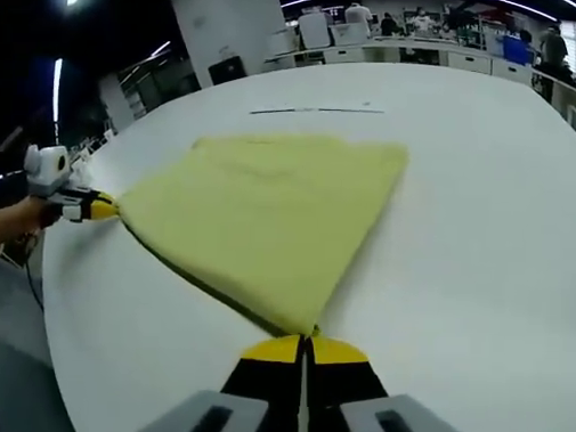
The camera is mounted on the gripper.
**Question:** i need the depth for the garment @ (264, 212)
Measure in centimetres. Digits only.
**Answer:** 19.8

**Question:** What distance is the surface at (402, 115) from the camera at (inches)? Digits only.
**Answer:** 12.8

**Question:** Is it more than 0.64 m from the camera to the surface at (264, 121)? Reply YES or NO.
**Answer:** NO.

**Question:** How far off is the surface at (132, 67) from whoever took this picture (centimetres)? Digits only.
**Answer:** 421.6

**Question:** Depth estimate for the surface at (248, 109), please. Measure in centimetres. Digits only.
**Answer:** 54.3

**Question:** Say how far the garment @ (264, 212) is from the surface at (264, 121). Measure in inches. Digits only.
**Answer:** 11.8

